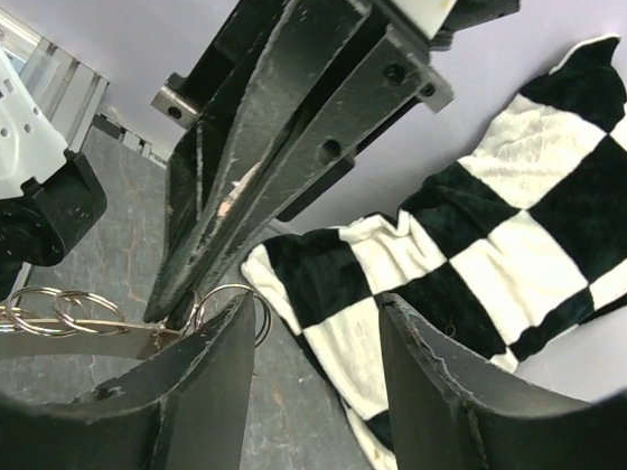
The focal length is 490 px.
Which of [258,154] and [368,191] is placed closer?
[258,154]

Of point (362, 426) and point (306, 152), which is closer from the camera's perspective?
point (306, 152)

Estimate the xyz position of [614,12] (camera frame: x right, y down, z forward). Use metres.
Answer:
(0.372, -0.275, 0.594)

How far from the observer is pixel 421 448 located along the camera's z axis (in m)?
0.083

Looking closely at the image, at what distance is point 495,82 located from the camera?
0.672 meters

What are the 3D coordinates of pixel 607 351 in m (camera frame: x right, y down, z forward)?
(0.468, 0.186, 0.751)

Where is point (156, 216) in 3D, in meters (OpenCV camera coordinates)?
(-0.201, -0.023, 0.625)

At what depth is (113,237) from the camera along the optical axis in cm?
56.4

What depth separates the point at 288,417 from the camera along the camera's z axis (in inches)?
25.19

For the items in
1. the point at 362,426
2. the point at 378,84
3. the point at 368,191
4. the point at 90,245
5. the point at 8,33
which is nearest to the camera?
the point at 378,84

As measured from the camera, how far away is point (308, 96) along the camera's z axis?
166mm

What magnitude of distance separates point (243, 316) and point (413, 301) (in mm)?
571

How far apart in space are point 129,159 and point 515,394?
642 mm

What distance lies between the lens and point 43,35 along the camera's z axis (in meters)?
0.617

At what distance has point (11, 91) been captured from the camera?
0.333 meters

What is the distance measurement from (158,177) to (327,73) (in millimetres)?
543

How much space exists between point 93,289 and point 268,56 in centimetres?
44.1

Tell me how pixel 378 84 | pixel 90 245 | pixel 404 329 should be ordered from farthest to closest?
pixel 90 245, pixel 378 84, pixel 404 329

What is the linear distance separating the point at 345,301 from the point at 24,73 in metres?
0.493

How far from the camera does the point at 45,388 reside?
17.18 inches

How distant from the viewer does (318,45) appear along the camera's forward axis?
15.1cm

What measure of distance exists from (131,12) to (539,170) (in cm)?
56.0

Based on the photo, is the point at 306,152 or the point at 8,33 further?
the point at 8,33
